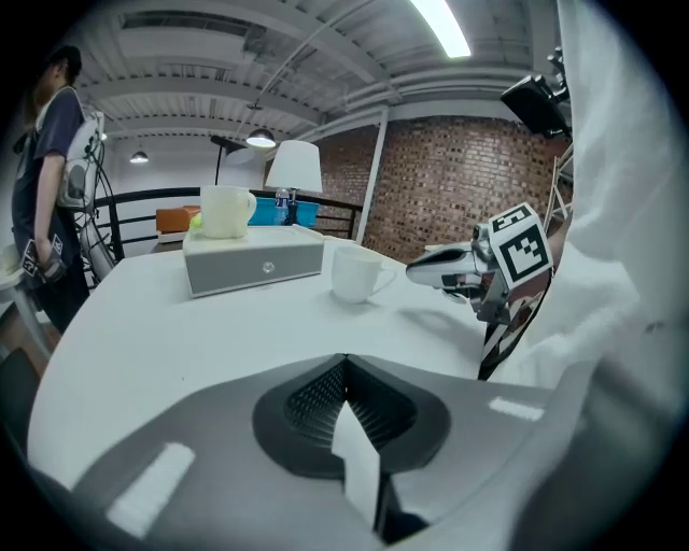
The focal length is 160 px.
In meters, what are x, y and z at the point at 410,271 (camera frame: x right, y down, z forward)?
(0.103, -0.005, 0.244)

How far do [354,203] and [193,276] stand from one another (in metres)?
2.752

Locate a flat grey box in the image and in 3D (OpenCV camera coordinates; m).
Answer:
[253,262], at (-0.144, -0.020, 0.238)

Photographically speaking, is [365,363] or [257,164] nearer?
[365,363]

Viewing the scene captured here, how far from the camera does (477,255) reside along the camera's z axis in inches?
6.96

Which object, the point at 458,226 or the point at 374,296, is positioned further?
the point at 458,226

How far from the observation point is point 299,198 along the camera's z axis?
1715mm

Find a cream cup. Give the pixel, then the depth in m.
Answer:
(224, 212), 0.218 m

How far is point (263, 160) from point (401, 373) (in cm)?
612.5

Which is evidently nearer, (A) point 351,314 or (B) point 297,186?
(A) point 351,314

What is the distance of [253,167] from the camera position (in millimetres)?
4124

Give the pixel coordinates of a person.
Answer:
(48, 163)

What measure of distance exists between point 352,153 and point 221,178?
12.864 ft

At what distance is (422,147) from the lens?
5.354ft

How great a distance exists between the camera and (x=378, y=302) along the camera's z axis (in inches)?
11.16

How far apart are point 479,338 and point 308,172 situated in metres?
0.647

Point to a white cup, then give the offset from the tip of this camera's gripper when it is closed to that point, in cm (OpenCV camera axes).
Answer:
[355,274], offset (0.8, -5.3, 12.1)

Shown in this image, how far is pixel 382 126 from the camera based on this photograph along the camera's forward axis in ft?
5.971

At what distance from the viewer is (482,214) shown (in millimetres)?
1349

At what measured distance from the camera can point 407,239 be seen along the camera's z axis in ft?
6.756

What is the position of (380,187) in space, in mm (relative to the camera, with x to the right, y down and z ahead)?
(528, -1279, 2193)
